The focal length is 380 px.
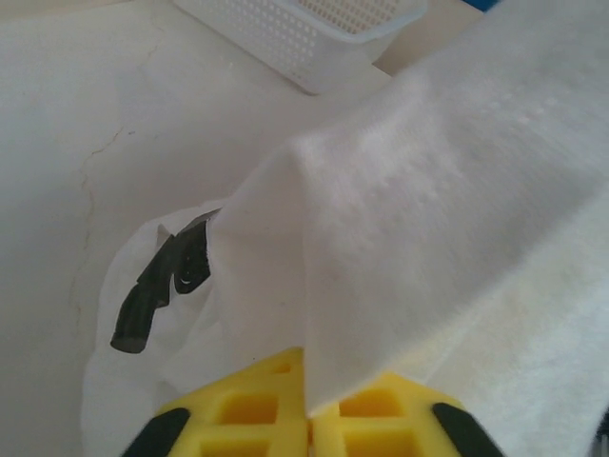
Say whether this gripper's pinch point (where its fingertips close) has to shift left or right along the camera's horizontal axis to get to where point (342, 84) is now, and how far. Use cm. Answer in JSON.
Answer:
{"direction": "right", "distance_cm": 5.2}

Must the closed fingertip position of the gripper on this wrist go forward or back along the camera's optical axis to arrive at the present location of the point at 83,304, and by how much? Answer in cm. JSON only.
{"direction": "forward", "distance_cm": 17.1}

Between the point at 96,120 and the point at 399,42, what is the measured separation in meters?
0.482

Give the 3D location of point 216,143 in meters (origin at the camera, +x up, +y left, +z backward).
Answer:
(0.091, 0.095, -0.402)

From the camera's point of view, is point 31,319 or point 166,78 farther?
point 166,78

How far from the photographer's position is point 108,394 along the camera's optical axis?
235 mm

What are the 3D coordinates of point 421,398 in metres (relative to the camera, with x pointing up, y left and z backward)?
(-0.030, -0.021, -0.066)

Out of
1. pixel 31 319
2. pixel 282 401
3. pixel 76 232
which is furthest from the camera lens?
pixel 76 232

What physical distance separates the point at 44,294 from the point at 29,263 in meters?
0.030

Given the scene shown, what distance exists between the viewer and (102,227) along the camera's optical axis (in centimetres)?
30.5

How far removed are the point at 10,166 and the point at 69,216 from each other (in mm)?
74

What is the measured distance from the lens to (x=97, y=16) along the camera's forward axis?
48.5cm

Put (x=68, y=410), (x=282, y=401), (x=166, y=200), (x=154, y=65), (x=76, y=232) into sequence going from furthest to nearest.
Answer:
(x=154, y=65)
(x=166, y=200)
(x=76, y=232)
(x=68, y=410)
(x=282, y=401)

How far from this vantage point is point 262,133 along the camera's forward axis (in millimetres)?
431

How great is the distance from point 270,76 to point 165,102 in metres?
0.156

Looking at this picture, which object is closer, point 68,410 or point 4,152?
point 68,410

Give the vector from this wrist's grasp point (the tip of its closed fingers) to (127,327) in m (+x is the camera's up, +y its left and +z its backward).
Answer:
(-0.026, 0.109, -0.131)

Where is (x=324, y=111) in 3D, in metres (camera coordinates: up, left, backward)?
(0.153, -0.025, -0.492)

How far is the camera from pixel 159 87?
43.1 centimetres

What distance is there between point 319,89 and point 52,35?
1.063 feet

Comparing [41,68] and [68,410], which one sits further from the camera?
[41,68]

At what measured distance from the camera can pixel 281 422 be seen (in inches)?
2.37

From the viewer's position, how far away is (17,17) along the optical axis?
0.439 metres

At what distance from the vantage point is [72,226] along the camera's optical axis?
298mm

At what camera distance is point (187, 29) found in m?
0.527

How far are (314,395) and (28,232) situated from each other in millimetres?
307

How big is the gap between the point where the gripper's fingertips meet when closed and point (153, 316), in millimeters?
168
